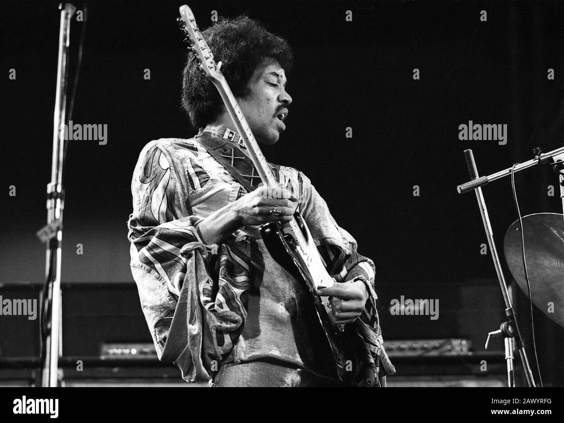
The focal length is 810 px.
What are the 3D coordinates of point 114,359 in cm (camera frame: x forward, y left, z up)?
(293, 60, -53)

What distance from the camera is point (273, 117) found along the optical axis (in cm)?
276

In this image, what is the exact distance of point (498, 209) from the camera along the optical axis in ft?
9.87

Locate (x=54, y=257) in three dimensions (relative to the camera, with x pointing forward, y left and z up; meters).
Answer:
(2.96, 0.83, -0.17)

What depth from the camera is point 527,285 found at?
2.95m

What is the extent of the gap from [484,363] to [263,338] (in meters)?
0.91

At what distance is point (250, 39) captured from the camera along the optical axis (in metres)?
2.78

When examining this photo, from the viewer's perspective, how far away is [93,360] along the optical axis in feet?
9.56

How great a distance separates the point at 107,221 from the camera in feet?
9.66

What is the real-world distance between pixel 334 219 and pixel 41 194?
1084 millimetres

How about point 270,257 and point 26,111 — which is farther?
point 26,111

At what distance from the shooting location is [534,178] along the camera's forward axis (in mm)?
3029

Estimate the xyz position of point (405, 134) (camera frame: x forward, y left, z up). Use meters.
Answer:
(3.07, -0.47, 0.29)

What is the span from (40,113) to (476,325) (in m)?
1.78

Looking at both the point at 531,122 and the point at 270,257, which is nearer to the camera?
the point at 270,257

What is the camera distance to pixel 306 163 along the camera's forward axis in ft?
9.70

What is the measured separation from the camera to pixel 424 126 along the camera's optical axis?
3.07 meters

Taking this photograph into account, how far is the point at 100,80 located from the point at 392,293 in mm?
1340

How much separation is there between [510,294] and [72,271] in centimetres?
159

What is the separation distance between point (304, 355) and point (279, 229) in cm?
40
